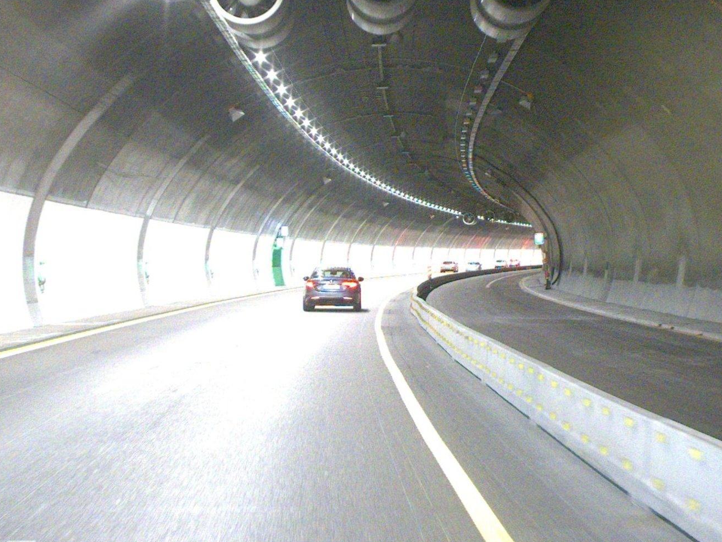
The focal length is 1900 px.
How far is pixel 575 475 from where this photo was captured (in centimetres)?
1370

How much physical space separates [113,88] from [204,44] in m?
4.16

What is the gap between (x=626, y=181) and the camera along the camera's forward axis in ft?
219

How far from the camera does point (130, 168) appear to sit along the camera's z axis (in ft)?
174

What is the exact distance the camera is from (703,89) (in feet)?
141

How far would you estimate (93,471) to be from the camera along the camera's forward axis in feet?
44.8

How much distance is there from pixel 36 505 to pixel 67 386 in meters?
11.2

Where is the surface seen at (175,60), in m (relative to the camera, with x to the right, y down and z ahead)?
(-4.45, -5.01, 45.30)

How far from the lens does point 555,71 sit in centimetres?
5613

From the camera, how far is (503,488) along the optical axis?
12.8 meters

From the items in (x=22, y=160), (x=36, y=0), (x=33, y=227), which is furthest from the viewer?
(x=33, y=227)

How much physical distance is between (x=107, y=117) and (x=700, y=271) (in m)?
18.2

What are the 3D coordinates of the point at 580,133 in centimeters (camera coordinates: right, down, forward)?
(766, -479, 6646)

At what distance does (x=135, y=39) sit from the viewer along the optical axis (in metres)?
39.9

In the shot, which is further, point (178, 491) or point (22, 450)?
point (22, 450)

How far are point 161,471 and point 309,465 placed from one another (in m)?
1.20

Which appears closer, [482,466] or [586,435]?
[482,466]

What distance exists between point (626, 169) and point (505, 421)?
46.8 metres

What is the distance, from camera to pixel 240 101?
2364 inches

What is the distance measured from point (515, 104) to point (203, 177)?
465 inches

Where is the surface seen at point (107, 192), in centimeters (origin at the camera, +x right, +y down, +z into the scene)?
(-693, -213, 5159)

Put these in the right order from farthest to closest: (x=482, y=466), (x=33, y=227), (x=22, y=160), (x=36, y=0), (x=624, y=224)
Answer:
(x=624, y=224) → (x=33, y=227) → (x=22, y=160) → (x=36, y=0) → (x=482, y=466)

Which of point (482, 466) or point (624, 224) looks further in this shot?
point (624, 224)
